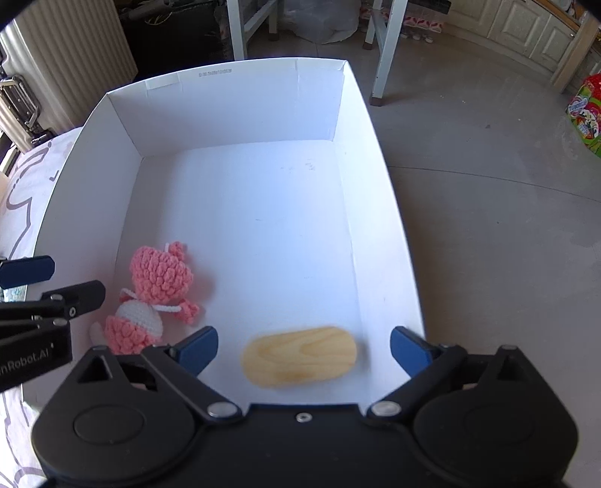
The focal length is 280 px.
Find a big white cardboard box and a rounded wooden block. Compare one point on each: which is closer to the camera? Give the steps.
Big white cardboard box: at (240, 109), depth ≈ 25.4 cm
Rounded wooden block: at (299, 355), depth ≈ 19.6 cm
Depths: 19.6 < 25.4
Closer: rounded wooden block
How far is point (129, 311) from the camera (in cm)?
18.0
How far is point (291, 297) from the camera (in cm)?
23.4
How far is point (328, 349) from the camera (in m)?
0.197
